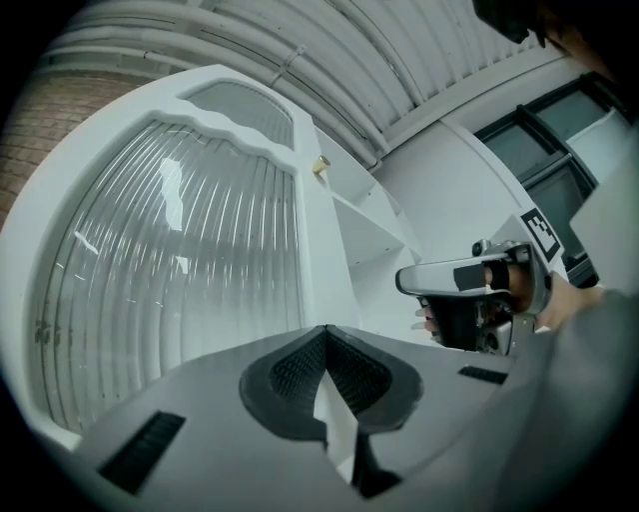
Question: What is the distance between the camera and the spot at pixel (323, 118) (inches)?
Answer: The camera is 30.2in from the spot at pixel (323, 118).

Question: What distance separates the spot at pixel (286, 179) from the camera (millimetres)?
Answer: It's about 166mm away.

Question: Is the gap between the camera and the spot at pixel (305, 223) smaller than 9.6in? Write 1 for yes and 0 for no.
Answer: 1

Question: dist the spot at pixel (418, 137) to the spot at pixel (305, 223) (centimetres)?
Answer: My estimate is 162.1cm.

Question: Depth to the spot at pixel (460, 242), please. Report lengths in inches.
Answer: 29.3in, roughly.

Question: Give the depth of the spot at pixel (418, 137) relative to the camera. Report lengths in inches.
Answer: Its depth is about 40.3in.

